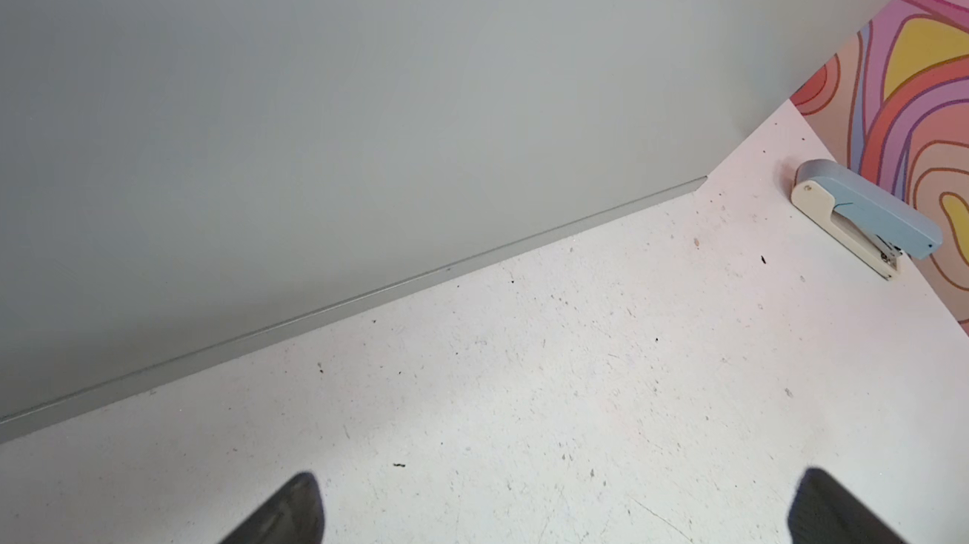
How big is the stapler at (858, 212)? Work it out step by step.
True size ≈ 15.3 cm
Edge pixels: (798, 167), (920, 259)
Size in the image = √((920 - 798)² + (259 - 167)²) = 153 px
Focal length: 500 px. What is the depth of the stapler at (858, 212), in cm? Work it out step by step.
Depth = focal length × true size / size in the image = 500 × 15.3 / 153 = 50.0 cm
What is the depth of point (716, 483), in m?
0.336
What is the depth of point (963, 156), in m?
0.585
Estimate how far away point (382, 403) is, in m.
0.272
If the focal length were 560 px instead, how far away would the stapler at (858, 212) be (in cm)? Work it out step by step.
Depth = focal length × true size / size in the image = 560 × 15.3 / 153 = 56.0 cm
